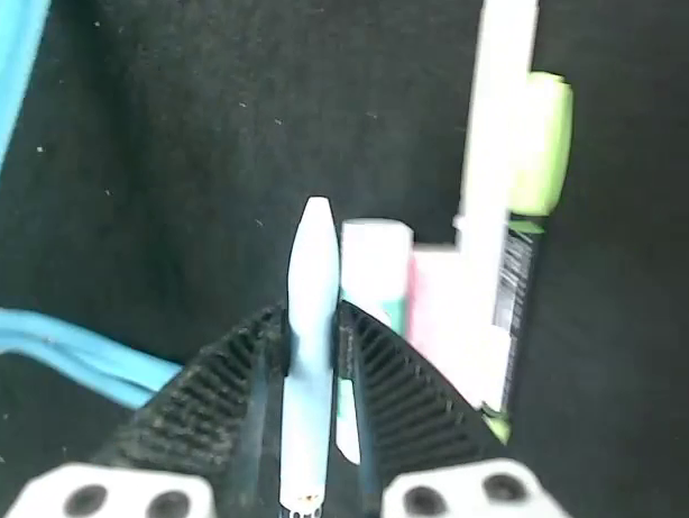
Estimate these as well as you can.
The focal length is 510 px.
Operator: Say the depth of the light-blue pen at column 311, row 272.
a: 129 mm
b: 267 mm
Robot: a
Operator: Tell me whether the surface at column 409, row 19 is closer to the camera than the surface at column 552, row 412.
a: No
b: Yes
Robot: b
Operator: Camera-to-green-capped marker at column 540, row 129 range?
a: 151 mm
b: 320 mm
c: 678 mm
Robot: a
Operator: I want to know how far the surface at column 131, row 84 is from the camera.
a: 22 mm
b: 162 mm
c: 43 mm
d: 84 mm
Robot: b
Operator: Estimate the camera's range to the surface at column 639, row 155.
a: 77 mm
b: 37 mm
c: 158 mm
Robot: c
Operator: Is the surface at column 56, row 172 nearer than 90 mm to the camera or not?
a: No
b: Yes
Robot: a
